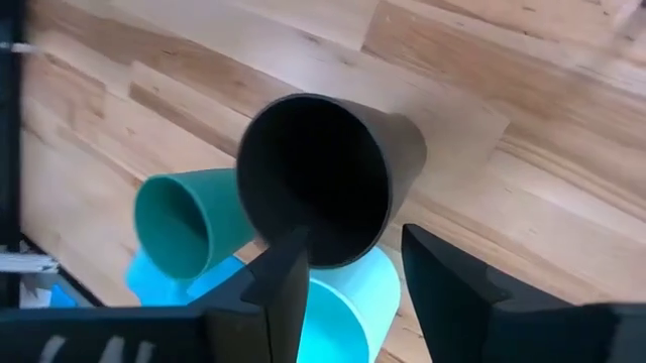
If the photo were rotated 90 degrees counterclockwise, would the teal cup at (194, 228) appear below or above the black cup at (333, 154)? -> below
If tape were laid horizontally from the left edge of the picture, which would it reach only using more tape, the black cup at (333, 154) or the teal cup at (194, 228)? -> the black cup
